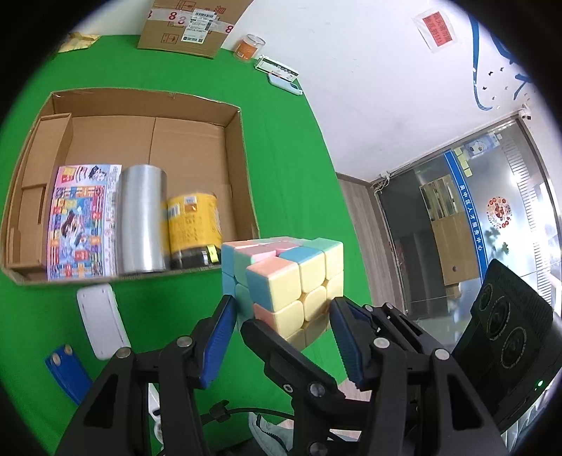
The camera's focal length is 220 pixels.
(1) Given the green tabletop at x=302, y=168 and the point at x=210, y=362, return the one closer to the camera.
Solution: point at x=210, y=362
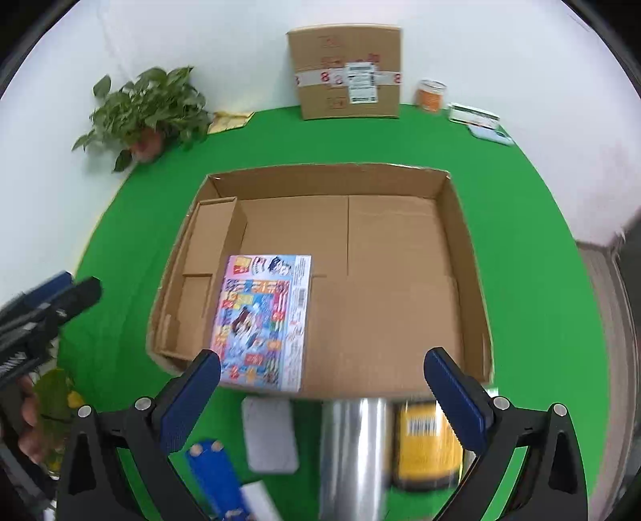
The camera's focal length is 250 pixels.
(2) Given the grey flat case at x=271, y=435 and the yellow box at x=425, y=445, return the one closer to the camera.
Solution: yellow box
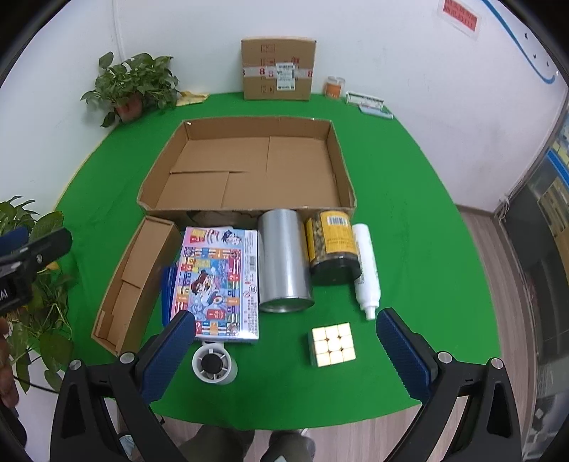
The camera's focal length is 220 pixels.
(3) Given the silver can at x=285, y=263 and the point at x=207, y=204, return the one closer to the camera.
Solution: silver can at x=285, y=263
